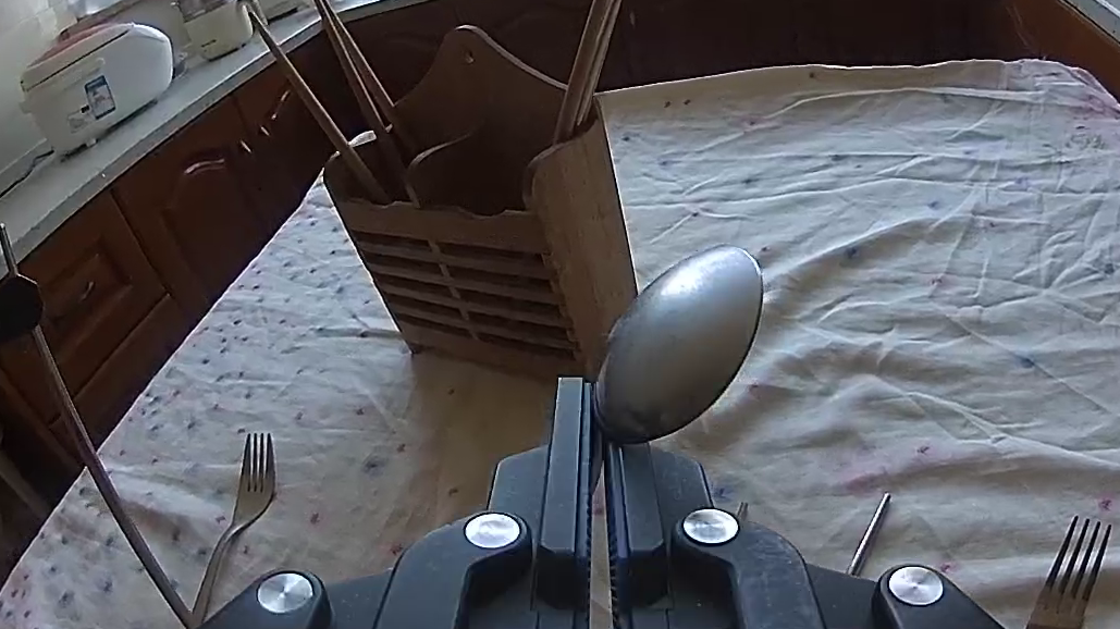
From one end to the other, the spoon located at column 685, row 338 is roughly 3.7 centimeters.
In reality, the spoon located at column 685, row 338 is 2.0 centimeters wide.
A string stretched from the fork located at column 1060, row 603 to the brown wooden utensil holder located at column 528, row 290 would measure 28.5 centimeters.
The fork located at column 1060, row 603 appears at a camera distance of 18.2 centimeters.
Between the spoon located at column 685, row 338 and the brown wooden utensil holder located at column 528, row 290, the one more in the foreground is the spoon.
